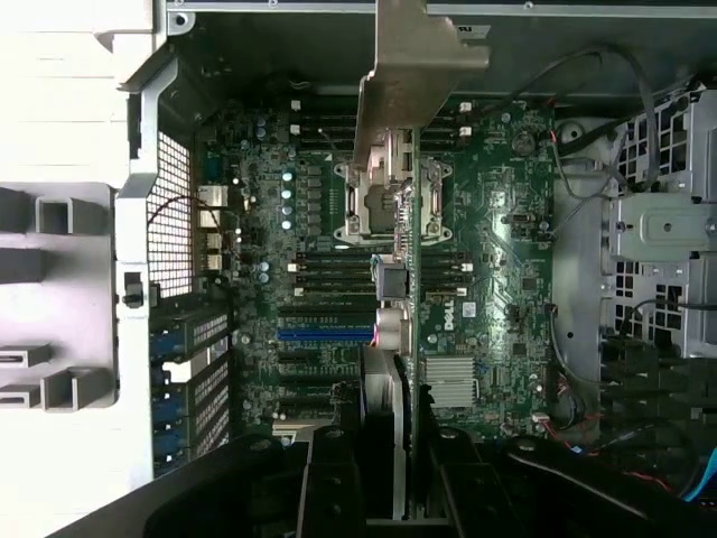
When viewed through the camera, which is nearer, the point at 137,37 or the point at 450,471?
the point at 450,471

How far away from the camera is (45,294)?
0.399 meters

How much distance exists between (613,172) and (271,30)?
31.5 centimetres

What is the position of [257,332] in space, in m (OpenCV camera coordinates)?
(-0.089, 0.051, 0.391)

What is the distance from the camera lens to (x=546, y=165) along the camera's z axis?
39.0cm

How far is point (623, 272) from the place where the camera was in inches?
15.46

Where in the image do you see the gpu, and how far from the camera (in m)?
[393,387], 0.126 m

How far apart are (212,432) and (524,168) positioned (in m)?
0.340

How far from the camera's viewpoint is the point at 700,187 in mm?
316

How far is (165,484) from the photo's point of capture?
0.277 ft

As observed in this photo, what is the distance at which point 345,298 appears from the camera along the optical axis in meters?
0.388

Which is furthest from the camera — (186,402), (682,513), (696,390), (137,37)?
(696,390)

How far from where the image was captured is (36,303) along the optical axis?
1.311ft

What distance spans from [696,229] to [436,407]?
242 mm

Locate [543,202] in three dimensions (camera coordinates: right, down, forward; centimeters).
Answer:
(16.6, -6.4, 39.1)

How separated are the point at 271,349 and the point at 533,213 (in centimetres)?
26.2

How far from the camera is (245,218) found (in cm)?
38.6

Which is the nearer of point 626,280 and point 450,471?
point 450,471
